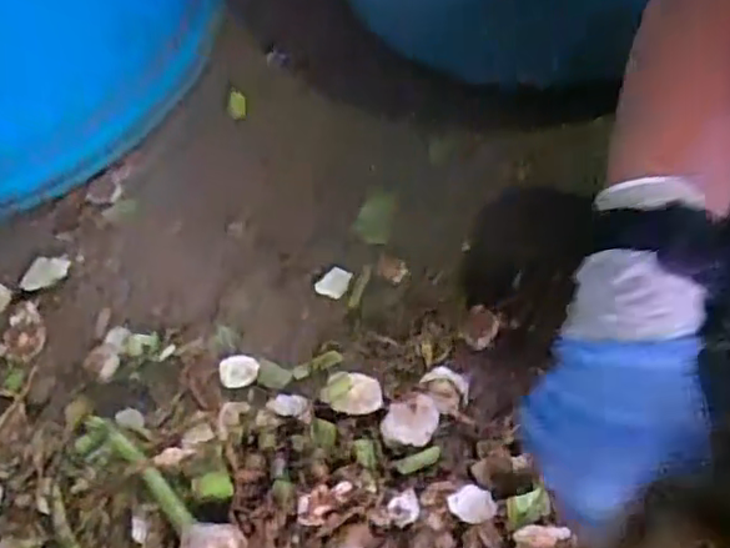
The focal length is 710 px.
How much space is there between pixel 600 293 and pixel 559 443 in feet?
0.25

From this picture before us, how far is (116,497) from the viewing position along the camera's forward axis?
0.52 metres

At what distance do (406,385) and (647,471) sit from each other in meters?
0.28

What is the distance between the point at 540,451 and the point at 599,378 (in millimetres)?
46

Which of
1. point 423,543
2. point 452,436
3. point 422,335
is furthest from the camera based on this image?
point 422,335

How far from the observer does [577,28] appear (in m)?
0.66

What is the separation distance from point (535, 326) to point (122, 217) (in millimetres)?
403

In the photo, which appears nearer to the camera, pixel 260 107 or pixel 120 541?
pixel 120 541

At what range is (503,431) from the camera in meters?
0.54

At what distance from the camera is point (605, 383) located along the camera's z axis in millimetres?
327

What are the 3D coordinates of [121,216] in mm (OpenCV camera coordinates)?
(-228, -49, 708)

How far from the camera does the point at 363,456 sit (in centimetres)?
53.7

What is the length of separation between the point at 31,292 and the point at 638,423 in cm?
54.5

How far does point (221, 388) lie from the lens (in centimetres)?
58.7

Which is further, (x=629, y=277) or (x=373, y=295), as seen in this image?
(x=373, y=295)

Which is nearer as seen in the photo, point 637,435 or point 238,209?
point 637,435

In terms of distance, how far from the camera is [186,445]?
53.4 centimetres

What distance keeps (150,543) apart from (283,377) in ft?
0.54

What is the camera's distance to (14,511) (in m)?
0.53

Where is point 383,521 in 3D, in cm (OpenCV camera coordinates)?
(1.5, 18.3, 50.4)

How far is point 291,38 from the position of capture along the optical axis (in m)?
0.81

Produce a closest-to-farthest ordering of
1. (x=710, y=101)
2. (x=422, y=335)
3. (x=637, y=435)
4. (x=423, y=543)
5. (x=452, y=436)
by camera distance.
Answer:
1. (x=637, y=435)
2. (x=710, y=101)
3. (x=423, y=543)
4. (x=452, y=436)
5. (x=422, y=335)

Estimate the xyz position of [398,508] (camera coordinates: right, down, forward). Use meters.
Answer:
(0.026, 0.175, 0.507)
